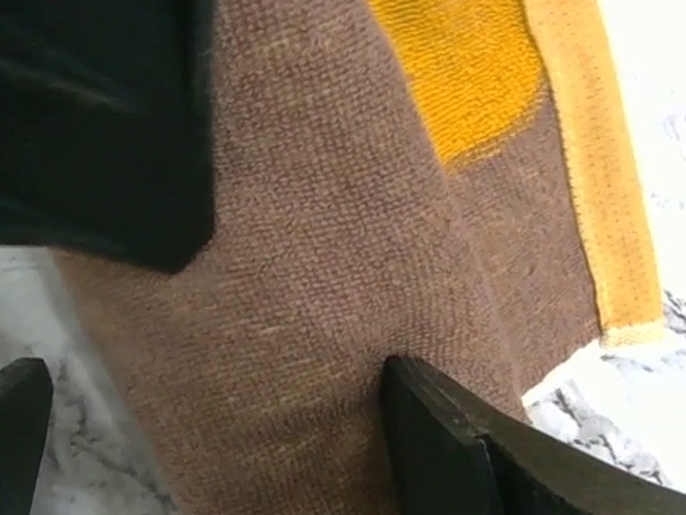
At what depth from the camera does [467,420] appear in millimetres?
108

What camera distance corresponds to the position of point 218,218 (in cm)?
12.4

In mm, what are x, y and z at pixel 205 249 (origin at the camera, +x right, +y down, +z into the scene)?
(-24, -1, 125)

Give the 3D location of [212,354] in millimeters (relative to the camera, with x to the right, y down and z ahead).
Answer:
(-24, 17, 128)

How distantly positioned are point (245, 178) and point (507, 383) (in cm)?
7.1

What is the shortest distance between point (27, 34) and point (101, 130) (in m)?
0.018

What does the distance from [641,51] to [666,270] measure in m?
0.061

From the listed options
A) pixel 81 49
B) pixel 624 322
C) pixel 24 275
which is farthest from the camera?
pixel 624 322

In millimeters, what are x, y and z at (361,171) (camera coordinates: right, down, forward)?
(3, -15, 132)

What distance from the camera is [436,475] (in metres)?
0.114

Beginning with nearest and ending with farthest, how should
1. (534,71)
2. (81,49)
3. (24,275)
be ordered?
(81,49) < (24,275) < (534,71)

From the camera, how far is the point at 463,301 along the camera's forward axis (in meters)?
0.146

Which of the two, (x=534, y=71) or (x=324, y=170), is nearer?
(x=324, y=170)

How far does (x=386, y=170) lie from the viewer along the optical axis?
13.5cm

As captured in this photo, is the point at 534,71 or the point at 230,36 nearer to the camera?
the point at 230,36

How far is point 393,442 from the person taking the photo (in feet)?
0.453

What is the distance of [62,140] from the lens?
0.088 meters

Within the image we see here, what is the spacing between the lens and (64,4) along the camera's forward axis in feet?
0.247

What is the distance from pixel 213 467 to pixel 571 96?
113 millimetres

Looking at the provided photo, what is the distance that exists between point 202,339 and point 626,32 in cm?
14.9

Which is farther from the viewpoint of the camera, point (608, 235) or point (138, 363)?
point (608, 235)

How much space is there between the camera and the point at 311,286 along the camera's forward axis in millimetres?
130

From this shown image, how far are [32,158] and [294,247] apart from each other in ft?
0.172
